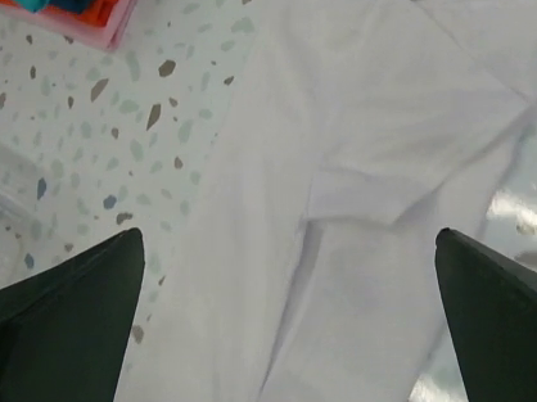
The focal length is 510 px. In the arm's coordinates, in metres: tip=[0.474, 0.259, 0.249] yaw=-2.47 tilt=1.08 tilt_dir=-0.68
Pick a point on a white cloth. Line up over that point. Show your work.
White cloth: at (383, 105)
Where the gripper would land: (412, 254)
Offset right in the image ≈ -0.017 m
Offset up in the image ≈ 0.111 m
Image right, in the arm's axes = (cos(yaw), sin(yaw)) = (cos(-2.47), sin(-2.47)) = (-0.783, -0.622)
Image up, in the arm's axes = (-sin(yaw), cos(yaw)) = (0.622, -0.783)
Move = offset right · image right + offset up · image up = -0.017 · (-0.783, -0.622) + 0.111 · (0.622, -0.783) = (0.082, -0.076) m
New position = tip + move = (0.474, 0.259) + (0.082, -0.076) = (0.556, 0.183) m
Length of the move = √(0.082² + (-0.076)²) = 0.112 m
Lined up already (within 0.02 m)? 0.112 ≥ 0.02, so no
